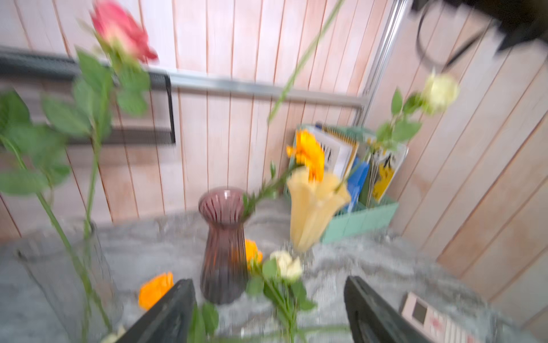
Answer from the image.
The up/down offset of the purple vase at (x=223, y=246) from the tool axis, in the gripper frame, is 17.0 centimeters down.
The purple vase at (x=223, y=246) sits 26.4 centimeters from the gripper's fingertips.
